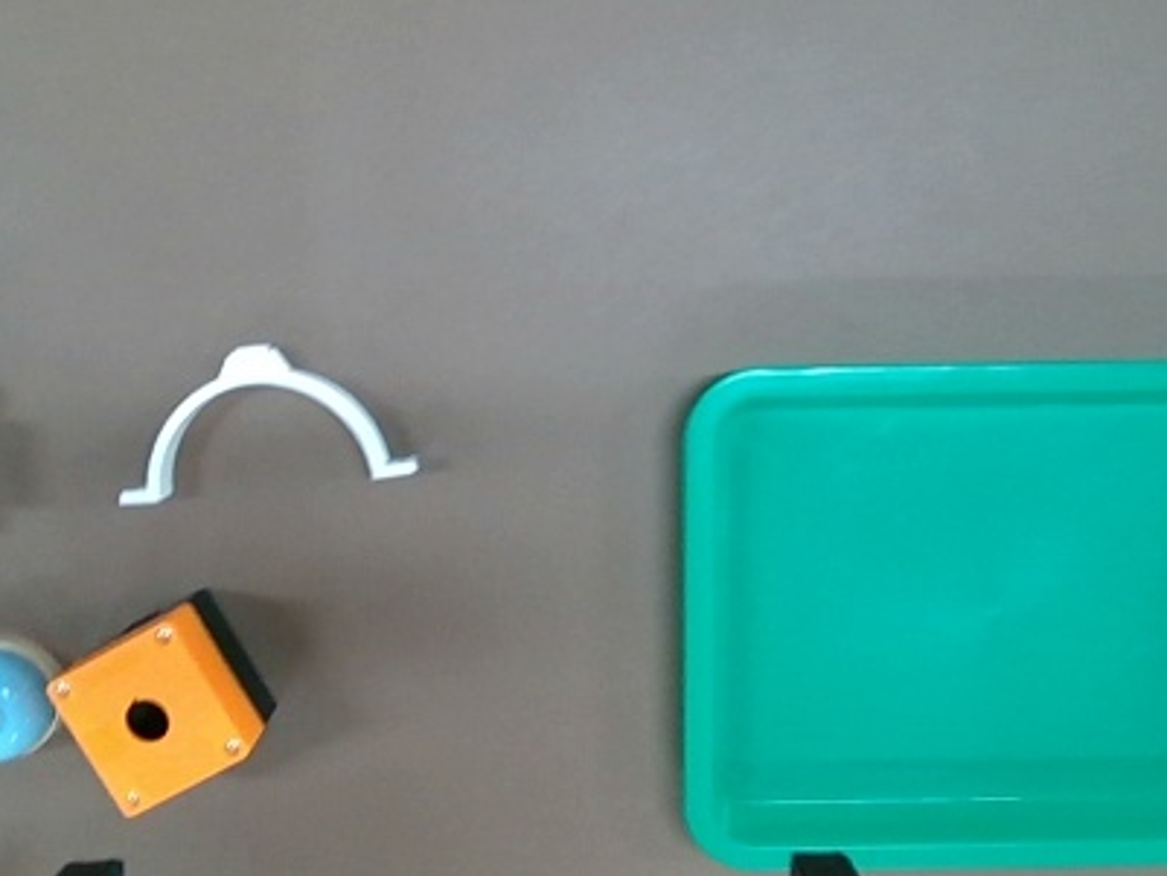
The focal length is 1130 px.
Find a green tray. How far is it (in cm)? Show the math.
Position in the image: (1014, 609)
Edge pixels: (1020, 366), (1025, 866)
Size in the image = √((1025 - 1020)² + (866 - 366)²) = 500 px
Real size ≈ 26.3 cm
Distance from the camera = focal length × real size / size in the image = 1130 × 26.3 / 500 = 59.4 cm
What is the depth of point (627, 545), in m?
0.589
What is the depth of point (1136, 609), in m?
0.588
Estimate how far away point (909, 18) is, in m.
0.544
